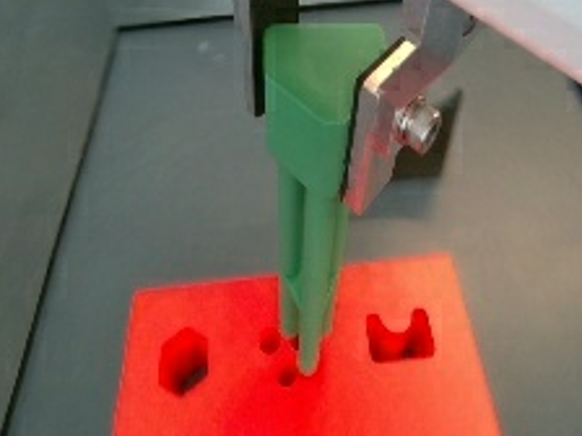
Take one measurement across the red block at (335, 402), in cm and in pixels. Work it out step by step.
True size ≈ 22.7 cm
Edge pixels: (118, 402), (492, 402)
Size in pixels = 492 - 118 = 374 px
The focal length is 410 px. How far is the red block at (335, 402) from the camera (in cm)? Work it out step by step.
Distance = focal length * true size / size in pixels = 410 * 22.7 / 374 = 24.9 cm
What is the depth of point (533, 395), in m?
0.286
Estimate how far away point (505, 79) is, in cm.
44.5
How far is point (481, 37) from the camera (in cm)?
48.1
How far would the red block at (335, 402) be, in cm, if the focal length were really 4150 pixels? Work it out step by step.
Distance = focal length * true size / size in pixels = 4150 * 22.7 / 374 = 251.9 cm
